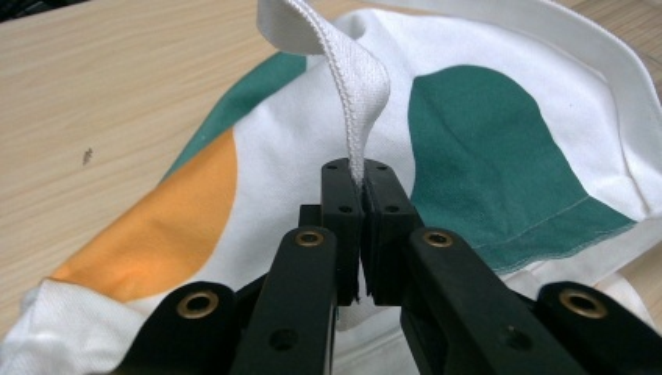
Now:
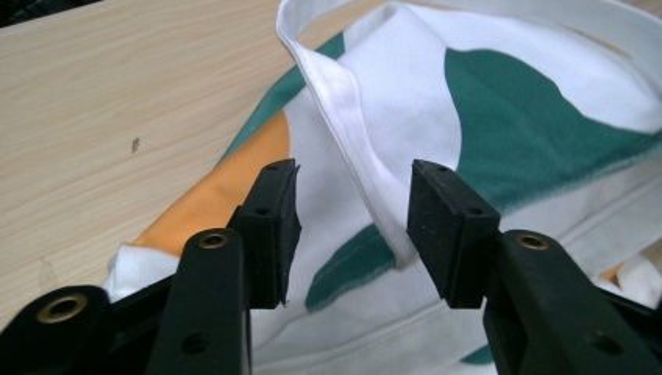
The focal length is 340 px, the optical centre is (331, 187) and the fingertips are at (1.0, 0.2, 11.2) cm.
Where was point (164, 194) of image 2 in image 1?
[113, 209]
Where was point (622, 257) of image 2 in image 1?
[593, 279]
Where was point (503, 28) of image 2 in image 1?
[481, 38]
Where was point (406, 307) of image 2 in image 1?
[363, 336]
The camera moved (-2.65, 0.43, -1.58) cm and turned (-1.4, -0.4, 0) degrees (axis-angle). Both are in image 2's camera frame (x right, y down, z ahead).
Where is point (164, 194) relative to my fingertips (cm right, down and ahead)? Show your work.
In image 1: (113, 209)
Lens distortion: small
Without the rotation = (113, 209) rotated by (1.4, 0.4, 0) degrees = (117, 201)
Parallax in x = 117 - 164 = -47 px
Pixels from centre = 117 - 331 = -214 px
Depth = (focal length * move right - pixels from centre * move ahead) / parallax = (340 * (-2.65) - (-214) * (-1.58)) / (-47) = (-901 - 338.12) / (-47) = -1239.12 / (-47) = 26.4 cm
Right of the camera = (x - centre x) * depth / focal length = (164 - 331) * 26.4 / 340 = -13.0 cm
Down from the camera = (y - centre y) * depth / focal length = (194 - 187) * 26.4 / 340 = 0.5 cm
Offset = (right, down, depth) - fingertips = (-13.0, 0.5, 26.4) - (1.0, 0.2, 11.2) = (-14.0, 0.3, 15.2) cm
Between the fingers? no
